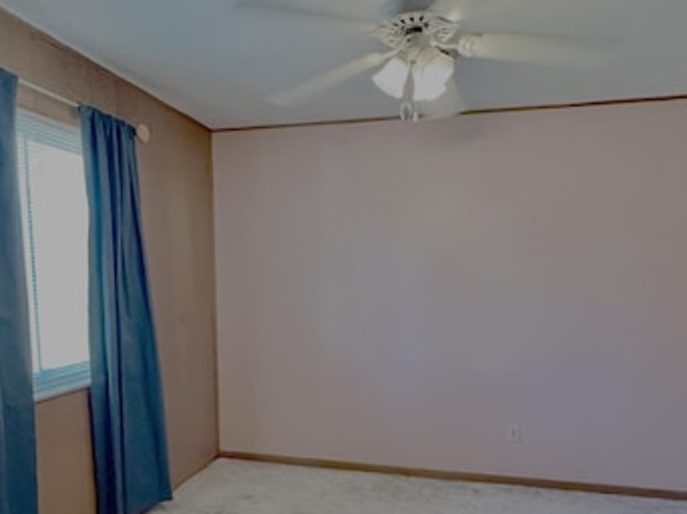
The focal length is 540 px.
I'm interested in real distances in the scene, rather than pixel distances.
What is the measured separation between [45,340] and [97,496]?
813 mm

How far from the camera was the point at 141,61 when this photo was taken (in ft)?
8.72

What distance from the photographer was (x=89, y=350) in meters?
2.52

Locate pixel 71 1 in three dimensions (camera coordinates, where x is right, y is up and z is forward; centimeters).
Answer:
(-98, 89, 209)

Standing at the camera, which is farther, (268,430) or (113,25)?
(268,430)

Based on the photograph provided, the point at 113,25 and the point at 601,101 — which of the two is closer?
the point at 113,25

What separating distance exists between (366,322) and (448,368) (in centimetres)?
61

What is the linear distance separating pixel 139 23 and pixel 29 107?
57 cm

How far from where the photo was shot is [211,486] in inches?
126

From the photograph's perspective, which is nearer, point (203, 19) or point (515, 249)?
point (203, 19)

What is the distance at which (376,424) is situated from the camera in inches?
138

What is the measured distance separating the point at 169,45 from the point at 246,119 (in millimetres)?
1131

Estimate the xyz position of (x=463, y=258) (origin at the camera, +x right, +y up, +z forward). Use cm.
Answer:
(74, -3, 340)

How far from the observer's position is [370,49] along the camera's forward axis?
2.55 m

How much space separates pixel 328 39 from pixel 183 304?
1811 mm

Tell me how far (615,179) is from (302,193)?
74.1 inches

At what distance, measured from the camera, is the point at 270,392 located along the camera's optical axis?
12.1ft

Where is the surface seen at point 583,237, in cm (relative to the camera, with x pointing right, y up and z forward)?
(140, 8, 324)

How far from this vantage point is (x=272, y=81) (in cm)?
289

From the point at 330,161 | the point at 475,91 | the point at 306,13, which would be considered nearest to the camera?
the point at 306,13

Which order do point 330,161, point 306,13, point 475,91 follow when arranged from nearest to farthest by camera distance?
point 306,13 → point 475,91 → point 330,161

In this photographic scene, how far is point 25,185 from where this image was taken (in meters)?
2.29

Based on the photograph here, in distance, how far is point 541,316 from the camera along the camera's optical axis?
3.27 meters
